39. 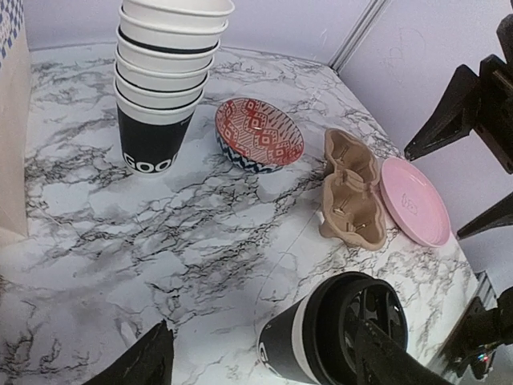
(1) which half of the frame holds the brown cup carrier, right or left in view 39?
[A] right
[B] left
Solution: [A] right
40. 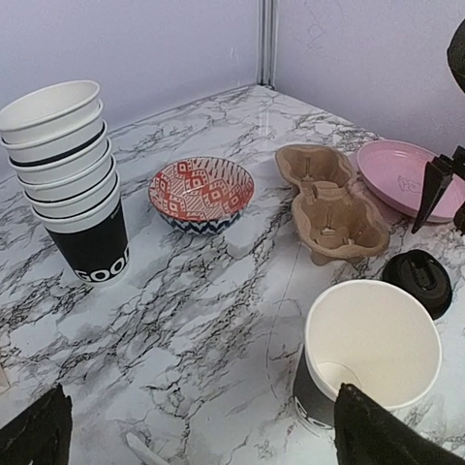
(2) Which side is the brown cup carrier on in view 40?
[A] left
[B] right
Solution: [B] right
